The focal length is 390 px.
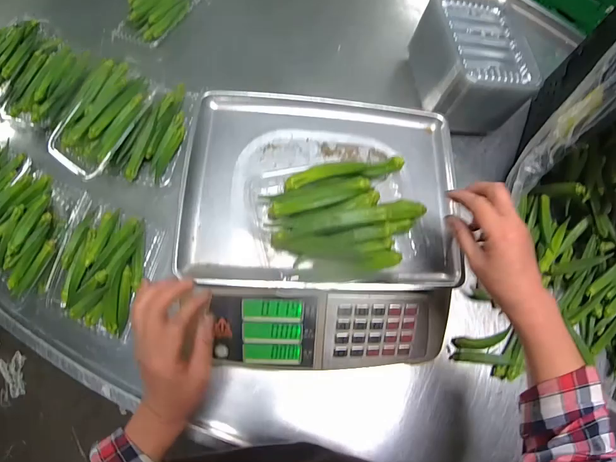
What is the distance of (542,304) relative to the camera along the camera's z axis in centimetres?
30.7

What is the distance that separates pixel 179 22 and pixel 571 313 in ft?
2.861

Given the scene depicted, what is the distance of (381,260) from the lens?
42.4 cm

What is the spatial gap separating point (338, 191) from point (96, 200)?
1.224 feet

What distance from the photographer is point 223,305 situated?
1.441ft

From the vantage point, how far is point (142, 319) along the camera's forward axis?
0.316 metres

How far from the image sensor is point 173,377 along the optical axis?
29.8cm

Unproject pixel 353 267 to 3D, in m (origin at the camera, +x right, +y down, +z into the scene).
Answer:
(0.049, 0.040, 0.421)

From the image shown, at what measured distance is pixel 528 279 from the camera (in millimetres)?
310

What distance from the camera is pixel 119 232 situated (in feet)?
1.645

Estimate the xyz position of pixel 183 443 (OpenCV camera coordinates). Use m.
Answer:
(-0.164, 0.262, 0.419)

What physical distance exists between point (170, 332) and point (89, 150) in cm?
33.9

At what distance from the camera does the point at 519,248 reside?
12.31 inches

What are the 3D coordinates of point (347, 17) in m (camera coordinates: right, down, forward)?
(0.066, -0.424, 0.686)

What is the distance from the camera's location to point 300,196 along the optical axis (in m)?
0.429

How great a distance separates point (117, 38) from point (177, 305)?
571 millimetres
